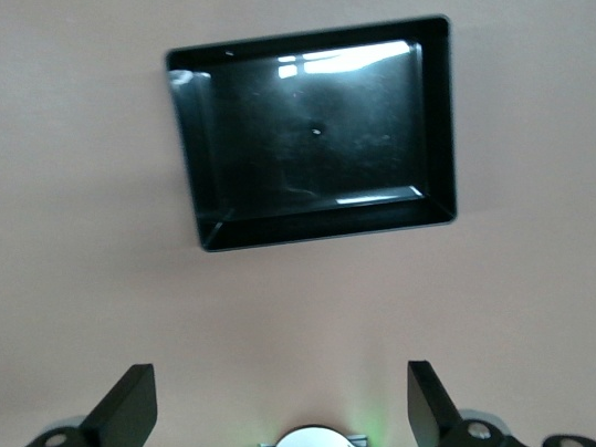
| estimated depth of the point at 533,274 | 647 mm |
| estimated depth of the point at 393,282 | 658 mm |
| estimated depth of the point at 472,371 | 698 mm |
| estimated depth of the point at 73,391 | 731 mm |
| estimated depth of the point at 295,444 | 706 mm |
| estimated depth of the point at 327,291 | 665 mm |
